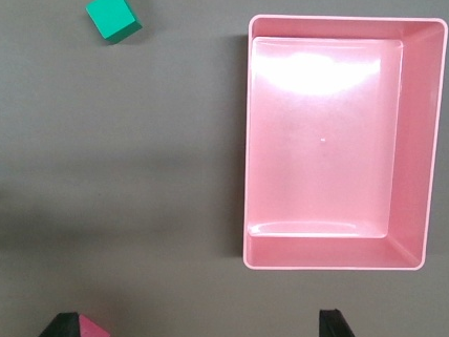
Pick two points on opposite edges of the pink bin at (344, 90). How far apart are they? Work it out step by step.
Actual size: about 25.5 cm
Opposite edges: (247, 141), (436, 145)
Size in pixels = sqrt((436 - 247)^2 + (145 - 141)^2) = 189 px
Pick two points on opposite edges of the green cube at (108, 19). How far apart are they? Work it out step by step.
Actual size: about 5.1 cm
Opposite edges: (96, 27), (129, 7)
Size in pixels = sqrt((129 - 96)^2 + (27 - 7)^2) = 39 px
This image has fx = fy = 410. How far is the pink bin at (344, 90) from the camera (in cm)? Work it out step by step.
Depth = focal length * actual size / size in pixels = 410 * 25.5 / 189 = 55.3 cm
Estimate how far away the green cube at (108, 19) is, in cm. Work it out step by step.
Depth = focal length * actual size / size in pixels = 410 * 5.1 / 39 = 53.6 cm
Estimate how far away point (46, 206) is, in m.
0.623
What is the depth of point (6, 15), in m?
0.572
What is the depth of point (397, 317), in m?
0.661
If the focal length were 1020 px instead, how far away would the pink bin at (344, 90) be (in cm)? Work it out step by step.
Depth = focal length * actual size / size in pixels = 1020 * 25.5 / 189 = 137.6 cm
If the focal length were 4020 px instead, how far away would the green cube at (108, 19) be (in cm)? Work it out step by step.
Depth = focal length * actual size / size in pixels = 4020 * 5.1 / 39 = 525.7 cm
